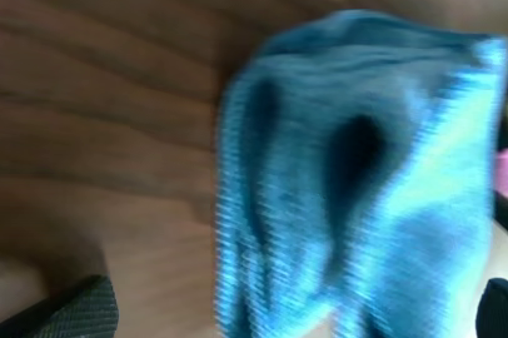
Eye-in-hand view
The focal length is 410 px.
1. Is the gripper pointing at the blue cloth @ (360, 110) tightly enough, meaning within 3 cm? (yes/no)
no
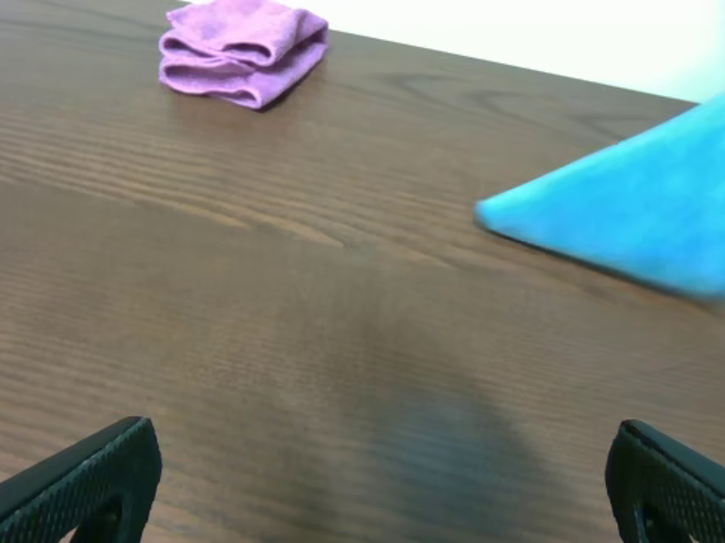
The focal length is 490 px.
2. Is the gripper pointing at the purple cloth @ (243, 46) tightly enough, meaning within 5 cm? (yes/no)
no
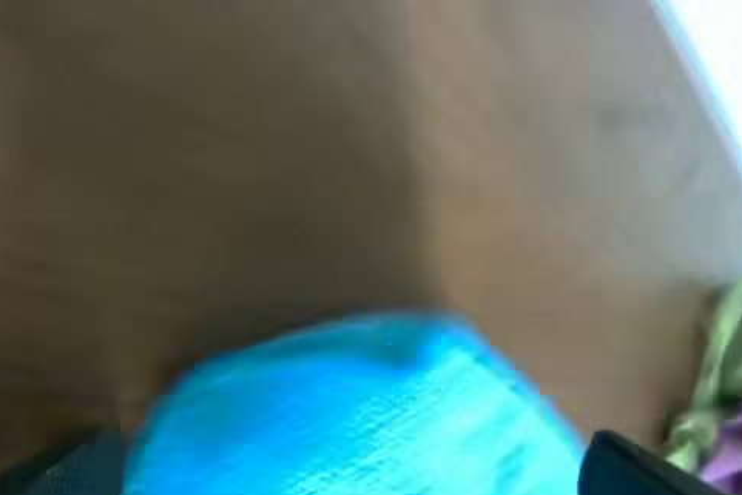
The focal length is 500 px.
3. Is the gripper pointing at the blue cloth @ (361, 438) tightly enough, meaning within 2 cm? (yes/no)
no
